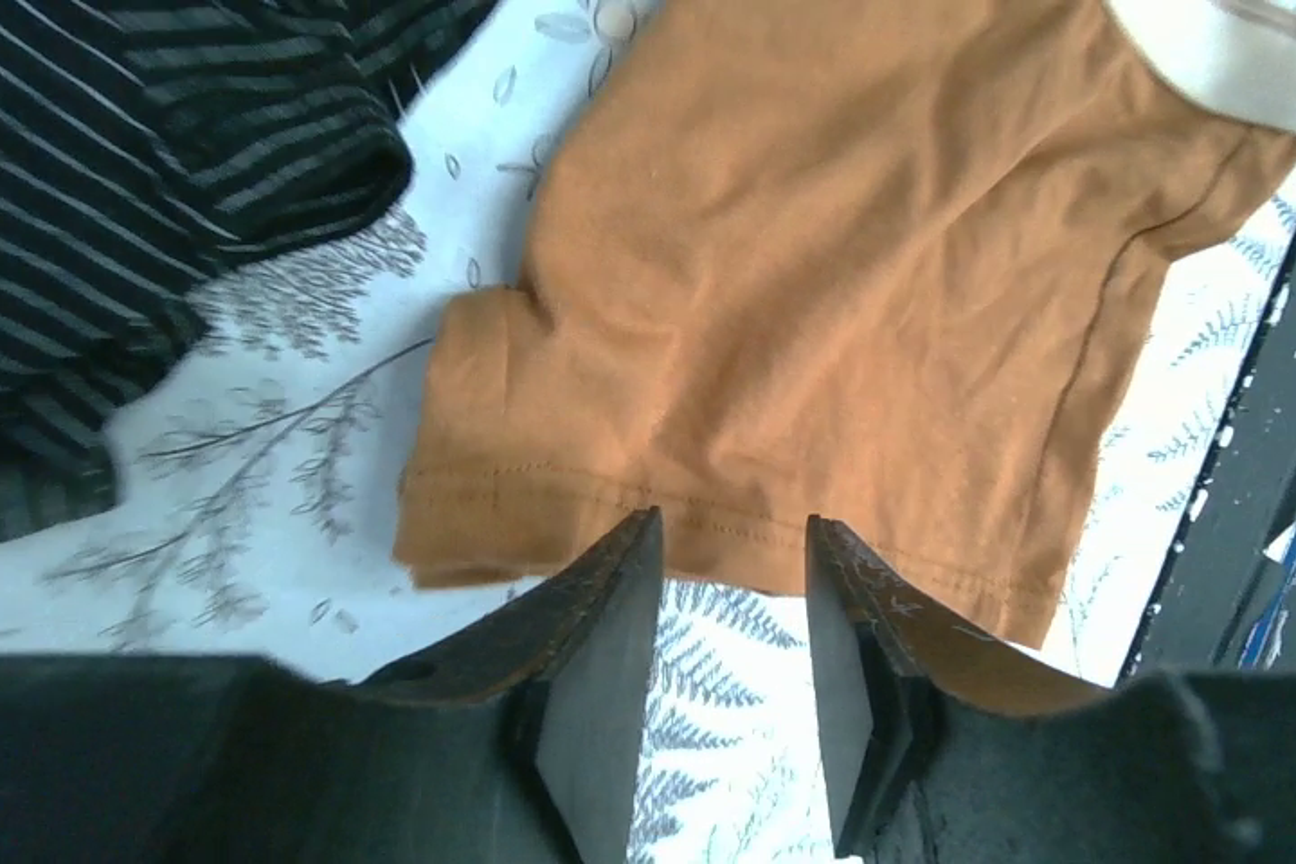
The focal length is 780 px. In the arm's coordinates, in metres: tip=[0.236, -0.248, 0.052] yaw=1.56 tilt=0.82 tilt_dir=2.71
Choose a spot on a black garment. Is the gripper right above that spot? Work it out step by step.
Black garment: pixel (189, 148)
Where the gripper would land: (683, 507)
Error right in the image ≈ -0.084 m
Error up in the image ≈ 0.067 m
Image right, in the arm's axes = (cos(yaw), sin(yaw)) = (cos(1.56), sin(1.56)) = (0.011, 1.000)
Image up, in the arm's axes = (-sin(yaw), cos(yaw)) = (-1.000, 0.011)
Move = error right · image right + error up · image up = -0.084 · (0.011, 1.000) + 0.067 · (-1.000, 0.011) = (-0.068, -0.083) m
Target = tip + move = (0.236, -0.248) + (-0.068, -0.083) = (0.168, -0.331) m
Distance to move = √((-0.068)² + (-0.083)²) = 0.107 m
Lined up (within 0.02 m)? 0.107 ≥ 0.02, so no
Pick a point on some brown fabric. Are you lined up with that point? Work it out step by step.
Brown fabric: pixel (879, 197)
Where the gripper would land: (683, 507)
Error right in the image ≈ 0.045 m
Error up in the image ≈ 0.069 m
Image right, in the arm's axes = (cos(yaw), sin(yaw)) = (cos(1.56), sin(1.56)) = (0.011, 1.000)
Image up, in the arm's axes = (-sin(yaw), cos(yaw)) = (-1.000, 0.011)
Move = error right · image right + error up · image up = 0.045 · (0.011, 1.000) + 0.069 · (-1.000, 0.011) = (-0.069, 0.046) m
Target = tip + move = (0.236, -0.248) + (-0.069, 0.046) = (0.167, -0.202) m
Distance to move = √((-0.069)² + 0.046²) = 0.083 m
Lined up (within 0.02 m)? 0.083 ≥ 0.02, so no
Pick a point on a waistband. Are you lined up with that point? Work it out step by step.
Waistband: pixel (1250, 54)
Where the gripper would land: (683, 507)
Error right in the image ≈ 0.166 m
Error up in the image ≈ 0.117 m
Image right, in the arm's axes = (cos(yaw), sin(yaw)) = (cos(1.56), sin(1.56)) = (0.011, 1.000)
Image up, in the arm's axes = (-sin(yaw), cos(yaw)) = (-1.000, 0.011)
Move = error right · image right + error up · image up = 0.166 · (0.011, 1.000) + 0.117 · (-1.000, 0.011) = (-0.115, 0.167) m
Target = tip + move = (0.236, -0.248) + (-0.115, 0.167) = (0.121, -0.081) m
Distance to move = √((-0.115)² + 0.167²) = 0.203 m
Lined up (within 0.02 m)? 0.203 ≥ 0.02, so no
